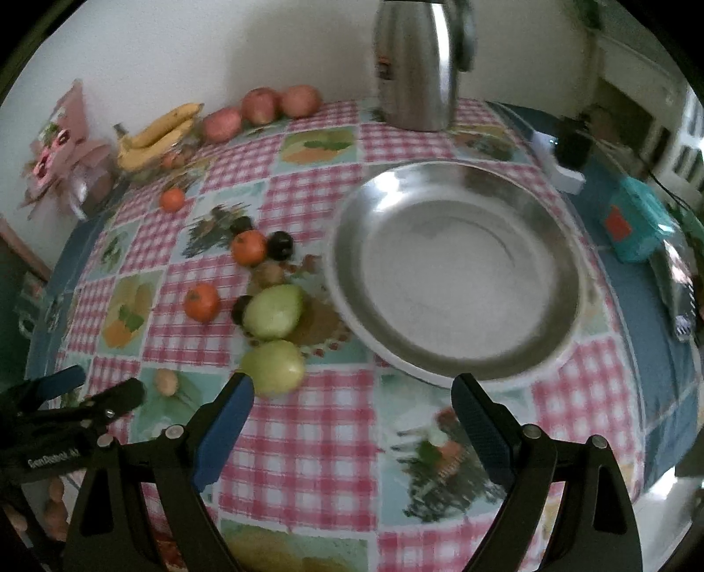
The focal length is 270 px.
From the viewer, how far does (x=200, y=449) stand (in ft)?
0.197

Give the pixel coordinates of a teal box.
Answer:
(638,229)

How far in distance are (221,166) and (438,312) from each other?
38.1 cm

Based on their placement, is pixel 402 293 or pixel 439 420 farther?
pixel 402 293

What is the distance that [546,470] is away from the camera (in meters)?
0.047

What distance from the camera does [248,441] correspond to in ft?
0.578

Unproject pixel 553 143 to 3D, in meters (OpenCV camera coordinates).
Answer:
(0.275, -0.216, 0.240)

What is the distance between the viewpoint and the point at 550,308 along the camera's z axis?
0.186 metres

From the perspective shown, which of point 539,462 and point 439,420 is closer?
point 539,462

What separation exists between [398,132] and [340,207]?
20.8 centimetres

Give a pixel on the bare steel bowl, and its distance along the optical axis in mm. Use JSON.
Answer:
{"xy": [453, 282], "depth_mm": 217}

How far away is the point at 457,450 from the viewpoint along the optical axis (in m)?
0.156

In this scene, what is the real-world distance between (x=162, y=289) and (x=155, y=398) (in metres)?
0.127

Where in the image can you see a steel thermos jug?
(416, 66)

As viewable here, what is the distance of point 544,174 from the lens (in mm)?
268

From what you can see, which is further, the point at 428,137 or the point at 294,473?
the point at 428,137

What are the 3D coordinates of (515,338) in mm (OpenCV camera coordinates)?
(131, 28, 185)

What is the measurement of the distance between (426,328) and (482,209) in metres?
0.149

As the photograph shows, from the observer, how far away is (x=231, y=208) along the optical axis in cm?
30.0

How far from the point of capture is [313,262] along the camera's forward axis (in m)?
0.245
